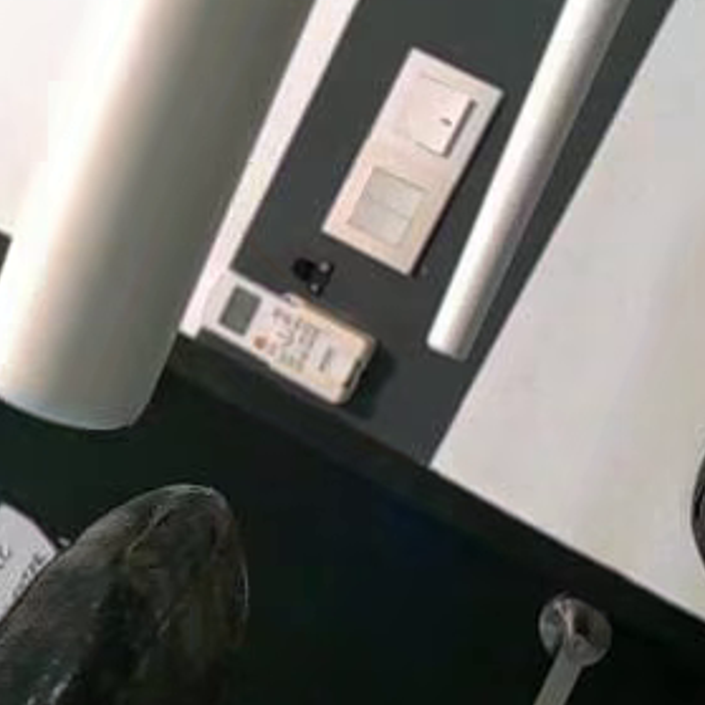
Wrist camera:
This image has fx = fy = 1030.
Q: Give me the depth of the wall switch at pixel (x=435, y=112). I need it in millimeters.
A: Approximately 768 millimeters.
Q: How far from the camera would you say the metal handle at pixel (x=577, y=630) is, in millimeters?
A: Approximately 851 millimeters.
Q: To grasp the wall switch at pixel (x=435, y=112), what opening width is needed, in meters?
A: Approximately 0.075 meters.
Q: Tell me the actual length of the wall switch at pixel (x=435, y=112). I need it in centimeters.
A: Approximately 15.1 centimeters.
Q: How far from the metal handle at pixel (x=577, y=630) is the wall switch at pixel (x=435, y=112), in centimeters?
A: Approximately 43.6 centimeters.
